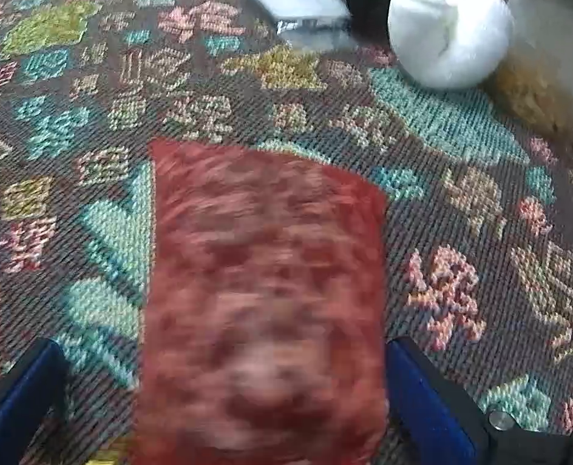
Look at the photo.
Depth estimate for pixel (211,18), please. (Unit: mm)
Roughly 246 mm
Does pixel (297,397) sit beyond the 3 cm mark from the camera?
Yes
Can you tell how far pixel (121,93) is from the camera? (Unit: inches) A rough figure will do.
Roughly 7 in
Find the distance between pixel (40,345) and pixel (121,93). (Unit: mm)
Roughly 145 mm
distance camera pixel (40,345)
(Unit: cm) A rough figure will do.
Roughly 9 cm
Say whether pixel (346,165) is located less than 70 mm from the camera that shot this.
No
